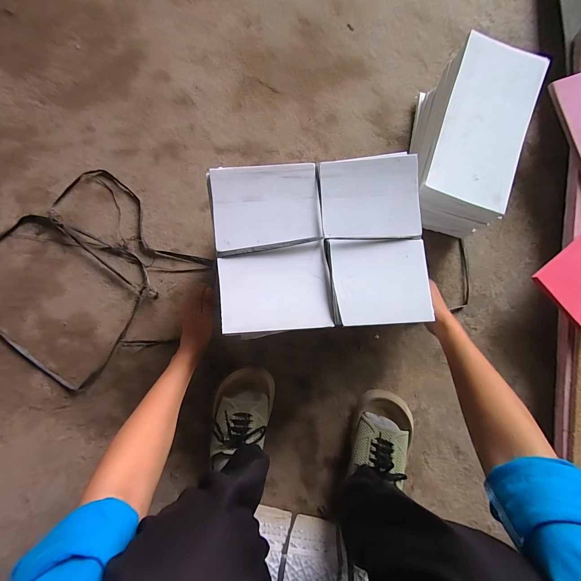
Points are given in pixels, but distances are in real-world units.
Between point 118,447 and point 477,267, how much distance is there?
0.667 m

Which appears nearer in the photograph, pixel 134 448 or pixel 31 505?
pixel 134 448

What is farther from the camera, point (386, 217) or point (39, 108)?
point (39, 108)

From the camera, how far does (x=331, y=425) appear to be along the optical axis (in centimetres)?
55.7

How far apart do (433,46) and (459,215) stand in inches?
16.31

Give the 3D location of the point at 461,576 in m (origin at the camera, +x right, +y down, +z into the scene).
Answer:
(0.115, 0.192, 0.194)

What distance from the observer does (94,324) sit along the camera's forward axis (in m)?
0.560

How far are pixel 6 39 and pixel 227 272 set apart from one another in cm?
74.9

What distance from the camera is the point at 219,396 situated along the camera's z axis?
526 mm

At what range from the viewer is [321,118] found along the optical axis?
605mm

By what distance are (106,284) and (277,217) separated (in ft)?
1.308

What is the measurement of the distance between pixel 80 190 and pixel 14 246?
167 millimetres

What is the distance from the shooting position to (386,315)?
380 millimetres

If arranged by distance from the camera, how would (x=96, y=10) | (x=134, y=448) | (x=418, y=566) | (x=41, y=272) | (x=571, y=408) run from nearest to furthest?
(x=418, y=566) < (x=134, y=448) < (x=571, y=408) < (x=41, y=272) < (x=96, y=10)

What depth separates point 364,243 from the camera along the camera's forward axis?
38.4cm

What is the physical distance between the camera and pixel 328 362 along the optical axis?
0.570 metres

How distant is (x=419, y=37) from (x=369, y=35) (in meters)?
0.111

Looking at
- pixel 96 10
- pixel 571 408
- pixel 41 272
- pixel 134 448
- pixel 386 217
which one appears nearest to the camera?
pixel 134 448

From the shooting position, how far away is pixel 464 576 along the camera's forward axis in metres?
0.194

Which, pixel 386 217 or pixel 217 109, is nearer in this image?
pixel 386 217

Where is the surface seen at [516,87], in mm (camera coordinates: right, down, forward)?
(361, -325, 462)

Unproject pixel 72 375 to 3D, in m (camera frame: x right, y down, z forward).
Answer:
(-0.413, 0.161, 0.547)

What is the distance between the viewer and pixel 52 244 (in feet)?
1.862
